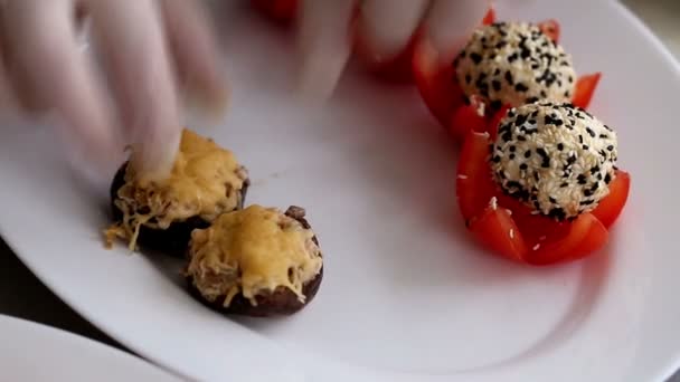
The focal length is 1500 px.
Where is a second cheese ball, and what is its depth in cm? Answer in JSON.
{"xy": [515, 66], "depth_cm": 47.3}
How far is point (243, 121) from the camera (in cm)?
46.9
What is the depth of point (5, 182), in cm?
41.2
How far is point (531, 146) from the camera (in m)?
0.44
